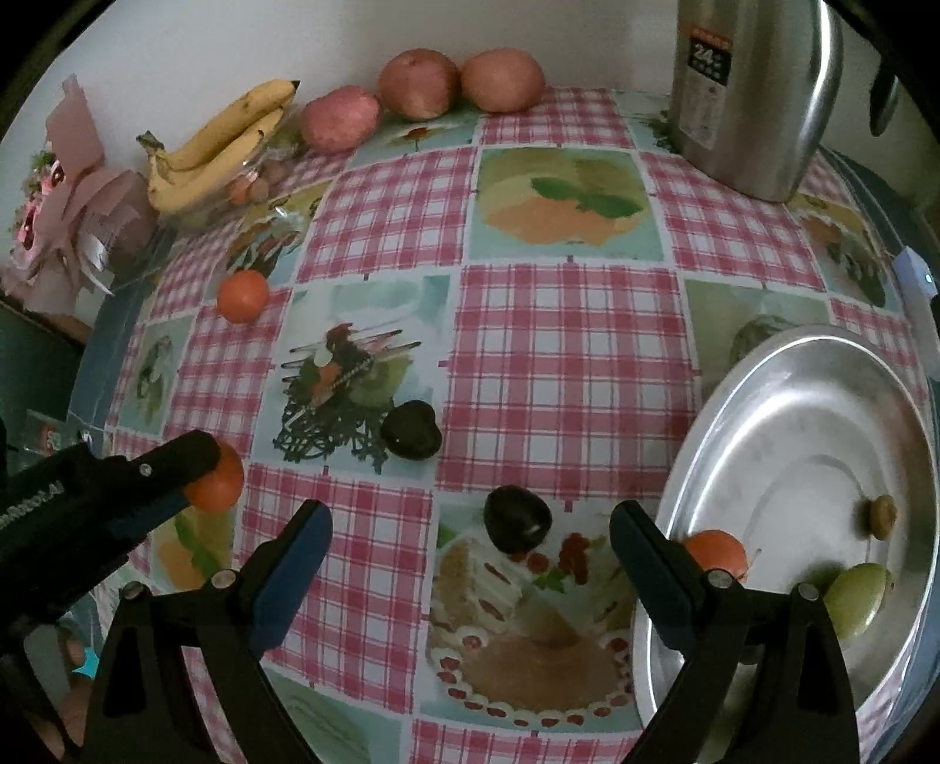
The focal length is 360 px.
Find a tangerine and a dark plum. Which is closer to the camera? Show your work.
Tangerine: pixel (713, 553), depth ≈ 10.3 cm
Dark plum: pixel (517, 518), depth ≈ 12.9 cm
Depths: 10.3 < 12.9
Closer: tangerine
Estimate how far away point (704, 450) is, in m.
0.115
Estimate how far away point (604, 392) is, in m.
0.157
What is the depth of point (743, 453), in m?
0.130
